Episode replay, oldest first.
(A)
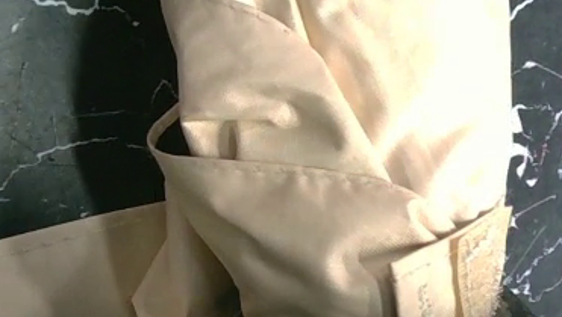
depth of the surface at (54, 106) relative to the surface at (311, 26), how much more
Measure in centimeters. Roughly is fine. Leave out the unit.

2

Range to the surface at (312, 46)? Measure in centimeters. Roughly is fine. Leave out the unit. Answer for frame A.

10

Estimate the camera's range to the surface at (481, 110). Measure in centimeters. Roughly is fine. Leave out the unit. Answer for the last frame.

11

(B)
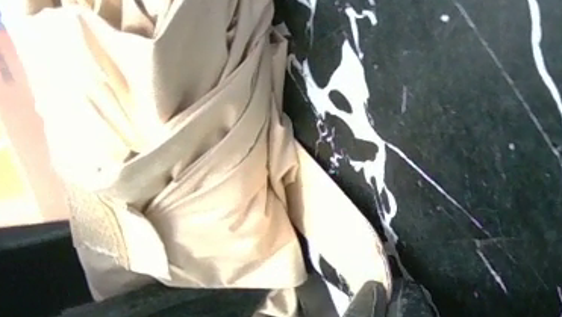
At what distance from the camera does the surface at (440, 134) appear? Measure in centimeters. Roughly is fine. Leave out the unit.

12

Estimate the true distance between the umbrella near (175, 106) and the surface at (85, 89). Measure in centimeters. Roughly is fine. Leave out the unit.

2

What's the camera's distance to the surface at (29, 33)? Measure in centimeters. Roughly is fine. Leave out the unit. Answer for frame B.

15

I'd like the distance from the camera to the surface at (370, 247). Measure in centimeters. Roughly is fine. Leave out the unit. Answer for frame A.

9

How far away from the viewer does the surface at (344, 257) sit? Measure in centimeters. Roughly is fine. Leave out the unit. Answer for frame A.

9

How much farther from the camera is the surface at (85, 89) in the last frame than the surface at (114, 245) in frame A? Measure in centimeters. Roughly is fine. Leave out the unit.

2

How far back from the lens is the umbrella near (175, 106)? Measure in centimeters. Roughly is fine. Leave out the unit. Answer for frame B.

15

